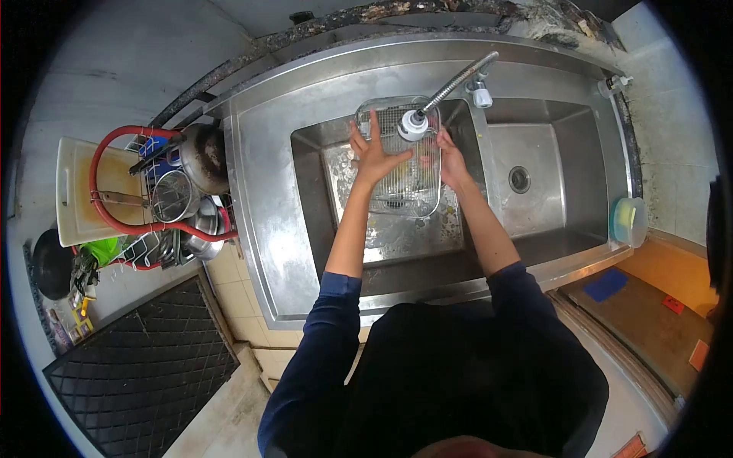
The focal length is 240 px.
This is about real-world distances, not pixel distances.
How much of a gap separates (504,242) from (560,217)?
0.738m

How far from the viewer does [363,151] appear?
0.459 m

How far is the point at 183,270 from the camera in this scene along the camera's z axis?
129.8 cm

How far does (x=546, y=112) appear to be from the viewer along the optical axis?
0.705 metres

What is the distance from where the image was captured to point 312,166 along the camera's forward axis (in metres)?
0.851

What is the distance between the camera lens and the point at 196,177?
1.791ft

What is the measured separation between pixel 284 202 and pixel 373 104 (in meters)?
0.353

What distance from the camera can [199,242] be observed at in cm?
69.1

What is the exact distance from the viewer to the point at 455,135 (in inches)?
31.55

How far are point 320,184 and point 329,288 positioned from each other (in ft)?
1.804

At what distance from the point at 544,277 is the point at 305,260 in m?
0.722

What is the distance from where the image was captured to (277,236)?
0.647 metres

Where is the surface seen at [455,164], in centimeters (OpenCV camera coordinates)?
(18.6, -14.8, 44.9)

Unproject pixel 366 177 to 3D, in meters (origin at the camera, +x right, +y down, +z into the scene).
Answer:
(0.000, -0.106, 0.424)

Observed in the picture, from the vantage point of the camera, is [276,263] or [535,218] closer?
[276,263]

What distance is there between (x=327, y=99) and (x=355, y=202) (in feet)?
1.173

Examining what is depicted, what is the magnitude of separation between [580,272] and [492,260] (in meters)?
0.505

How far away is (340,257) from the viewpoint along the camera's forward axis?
412 mm

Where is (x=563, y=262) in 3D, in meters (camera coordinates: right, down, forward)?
(0.624, 0.085, 0.544)
